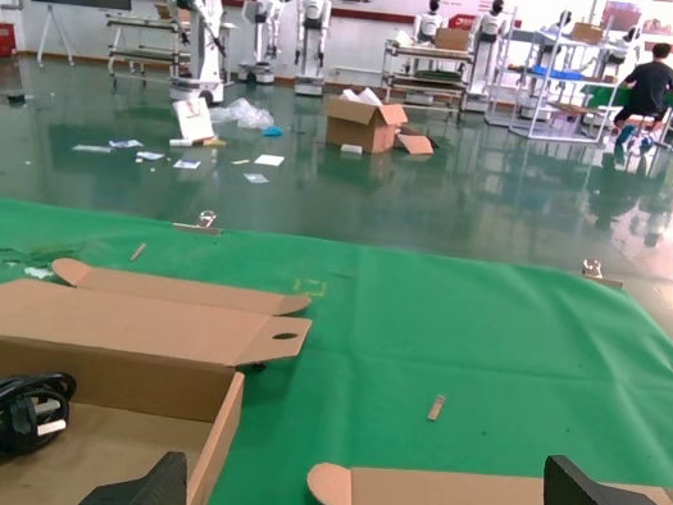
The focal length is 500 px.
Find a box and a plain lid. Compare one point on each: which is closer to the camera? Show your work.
Box: at (365, 126), depth ≈ 397.9 cm
Plain lid: at (30, 309), depth ≈ 46.3 cm
Comparison: 46.3 < 397.9
Closer to the camera: plain lid
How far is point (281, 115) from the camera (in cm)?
500.8
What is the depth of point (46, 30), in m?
5.740
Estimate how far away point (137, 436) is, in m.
0.382
